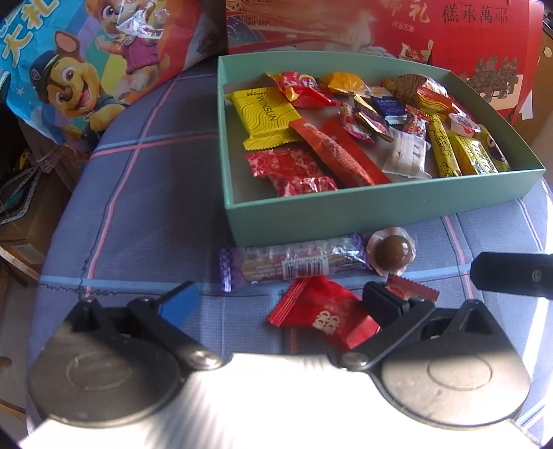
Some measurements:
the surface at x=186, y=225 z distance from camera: 20 cm
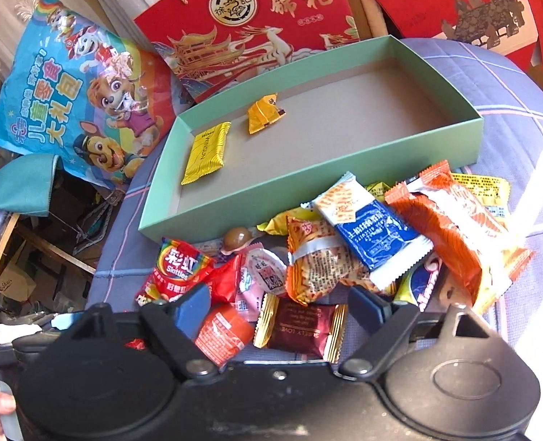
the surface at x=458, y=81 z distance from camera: 28 cm
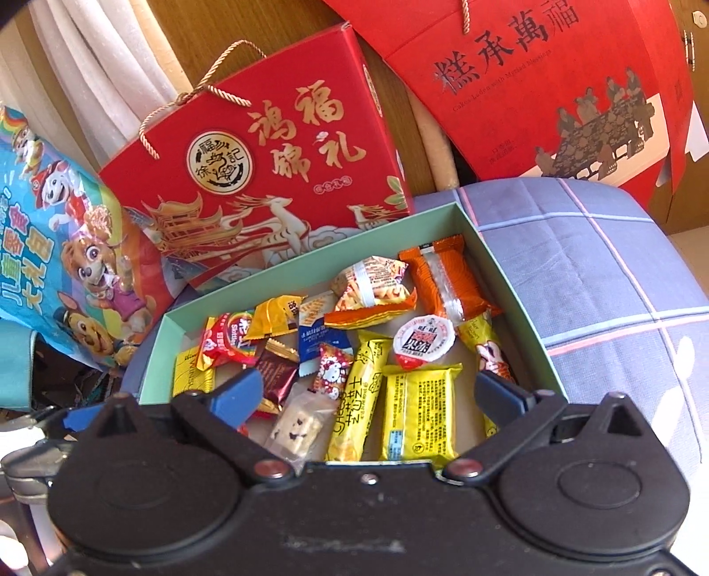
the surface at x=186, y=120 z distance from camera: 25 cm
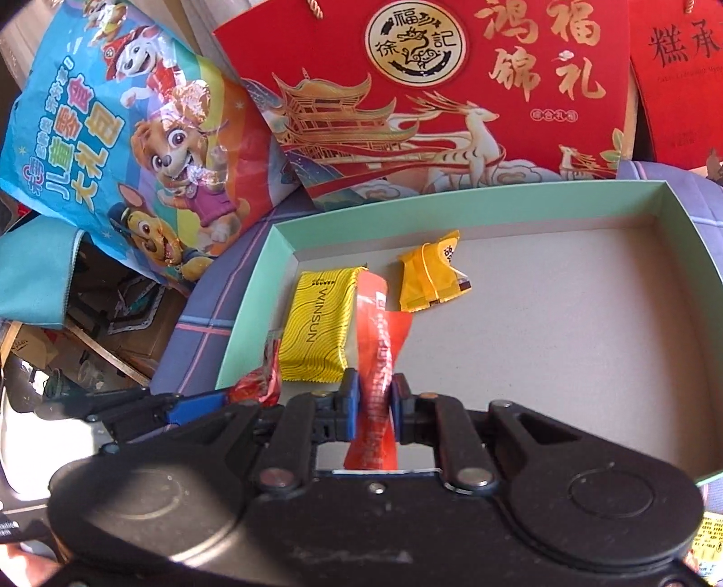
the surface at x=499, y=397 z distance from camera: 21 cm
